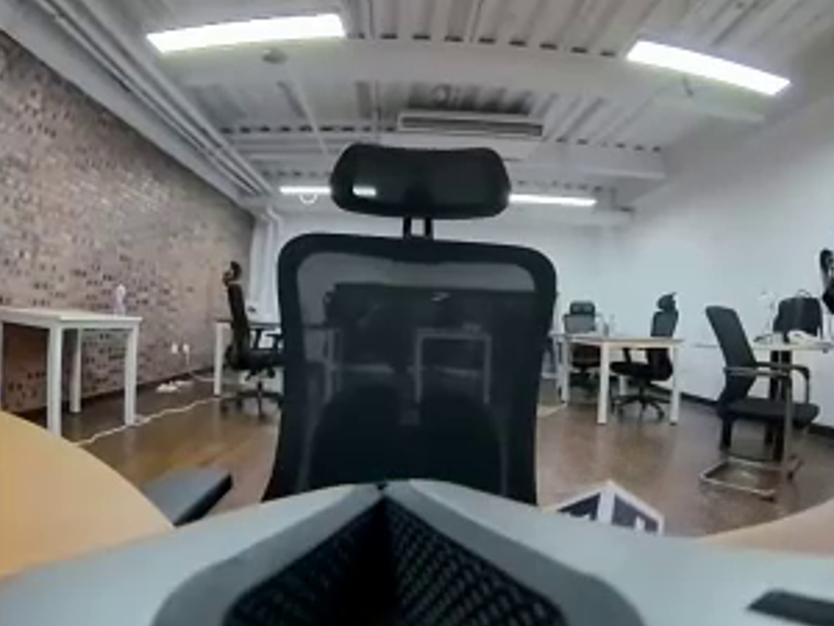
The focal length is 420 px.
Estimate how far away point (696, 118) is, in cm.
351.7
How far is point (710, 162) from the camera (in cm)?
361.3
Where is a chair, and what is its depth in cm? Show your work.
Position in the image: (421, 332)
Endpoints: (281, 318), (545, 333)
Apparent span = sqrt((545 - 281)^2 + (333 - 318)^2) = 264 px
Actual span ≈ 47.3 cm
Distance = focal length * actual span / apparent span = 420 * 47.3 / 264 = 75.2 cm
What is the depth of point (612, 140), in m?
4.350
